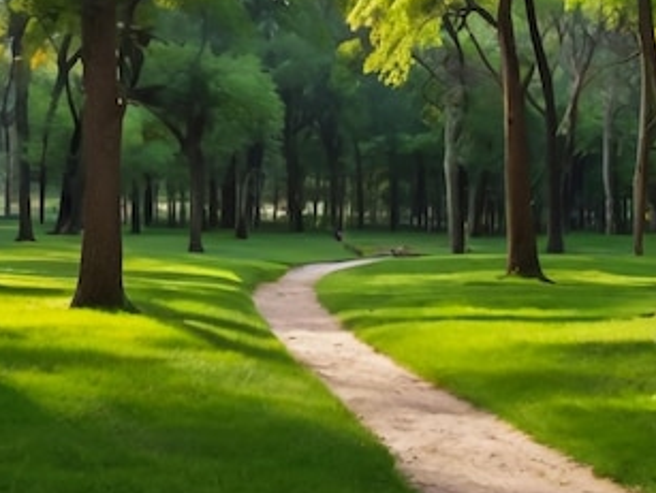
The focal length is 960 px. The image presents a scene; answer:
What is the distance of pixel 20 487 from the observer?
541 centimetres

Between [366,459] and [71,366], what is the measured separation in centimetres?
358

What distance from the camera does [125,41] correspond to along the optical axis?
29893 mm

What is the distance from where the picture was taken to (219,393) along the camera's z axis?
8.33 metres

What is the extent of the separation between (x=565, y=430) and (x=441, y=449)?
3.88 feet

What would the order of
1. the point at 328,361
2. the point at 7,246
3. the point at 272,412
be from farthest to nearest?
the point at 7,246 → the point at 328,361 → the point at 272,412

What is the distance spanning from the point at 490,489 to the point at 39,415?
130 inches

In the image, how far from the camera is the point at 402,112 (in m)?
57.2

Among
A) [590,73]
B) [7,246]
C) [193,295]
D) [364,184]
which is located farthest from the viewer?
[364,184]

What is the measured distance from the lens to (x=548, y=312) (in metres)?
14.9

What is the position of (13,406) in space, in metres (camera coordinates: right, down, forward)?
(-2.40, 1.23, 7.29)

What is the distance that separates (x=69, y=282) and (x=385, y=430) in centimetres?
1101

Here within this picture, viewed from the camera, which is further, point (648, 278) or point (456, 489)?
point (648, 278)

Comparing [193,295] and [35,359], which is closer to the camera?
[35,359]

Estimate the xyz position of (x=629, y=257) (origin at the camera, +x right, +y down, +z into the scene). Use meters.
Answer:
(10.53, 0.37, 33.77)

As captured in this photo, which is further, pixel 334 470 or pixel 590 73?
pixel 590 73

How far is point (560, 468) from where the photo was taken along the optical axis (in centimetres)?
705

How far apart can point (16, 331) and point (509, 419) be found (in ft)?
18.0

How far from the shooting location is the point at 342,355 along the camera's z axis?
12.2 m

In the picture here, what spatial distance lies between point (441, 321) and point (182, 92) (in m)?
27.1

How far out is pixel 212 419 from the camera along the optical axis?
7336 mm

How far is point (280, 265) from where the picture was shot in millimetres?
30191

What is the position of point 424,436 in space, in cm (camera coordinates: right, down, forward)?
(79, 157, 796)
